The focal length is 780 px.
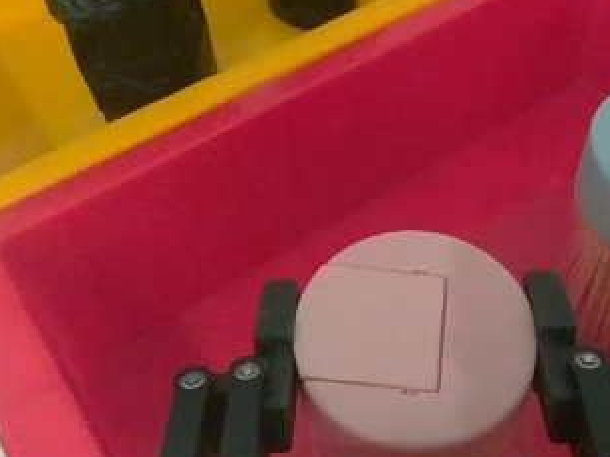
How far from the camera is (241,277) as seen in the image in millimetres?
254

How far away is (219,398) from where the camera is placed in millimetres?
145

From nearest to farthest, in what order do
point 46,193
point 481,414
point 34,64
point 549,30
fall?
1. point 481,414
2. point 46,193
3. point 549,30
4. point 34,64

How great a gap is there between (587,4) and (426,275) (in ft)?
0.52

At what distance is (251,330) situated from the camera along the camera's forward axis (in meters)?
0.25

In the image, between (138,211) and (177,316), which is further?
(177,316)

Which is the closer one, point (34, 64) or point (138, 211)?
point (138, 211)

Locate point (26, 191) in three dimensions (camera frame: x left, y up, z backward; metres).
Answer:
(0.069, 0.010, -0.202)

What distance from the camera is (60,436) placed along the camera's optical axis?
0.544ft

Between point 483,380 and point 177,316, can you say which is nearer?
point 483,380

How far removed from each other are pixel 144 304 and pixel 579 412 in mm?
136

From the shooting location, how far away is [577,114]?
0.28m

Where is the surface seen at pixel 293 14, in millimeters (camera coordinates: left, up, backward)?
(5, 91, -328)

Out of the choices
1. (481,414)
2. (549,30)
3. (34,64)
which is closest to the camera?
(481,414)

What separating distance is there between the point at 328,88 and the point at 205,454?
0.389ft

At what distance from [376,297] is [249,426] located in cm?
3.7

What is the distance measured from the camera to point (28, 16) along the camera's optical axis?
34.3 cm

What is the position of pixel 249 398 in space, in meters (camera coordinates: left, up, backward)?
(0.009, -0.029, -0.140)

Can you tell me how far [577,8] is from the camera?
0.26m

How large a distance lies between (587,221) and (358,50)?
0.274 feet

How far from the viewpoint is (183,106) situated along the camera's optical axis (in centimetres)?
21.6

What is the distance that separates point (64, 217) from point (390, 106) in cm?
10.1

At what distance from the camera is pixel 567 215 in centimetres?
26.1
